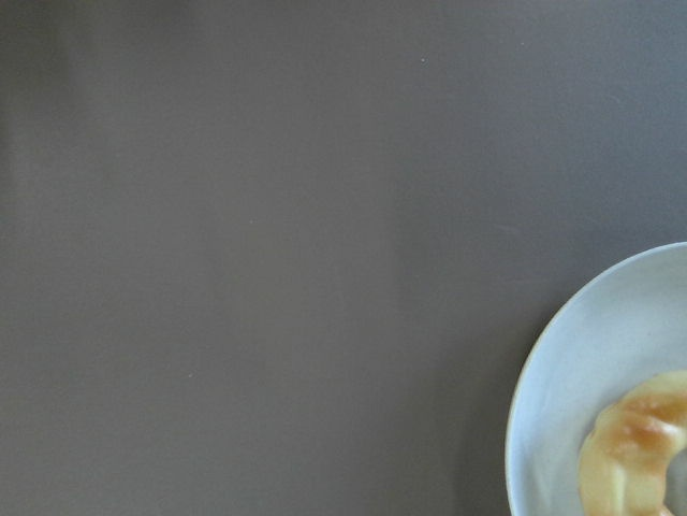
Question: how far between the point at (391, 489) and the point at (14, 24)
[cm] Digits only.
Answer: 31.4

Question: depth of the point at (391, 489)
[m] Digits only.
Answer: 0.250

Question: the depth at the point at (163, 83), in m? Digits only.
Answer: 0.264

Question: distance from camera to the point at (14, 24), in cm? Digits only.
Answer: 26.5

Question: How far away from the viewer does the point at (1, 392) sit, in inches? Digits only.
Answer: 9.8

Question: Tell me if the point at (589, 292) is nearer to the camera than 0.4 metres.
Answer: Yes

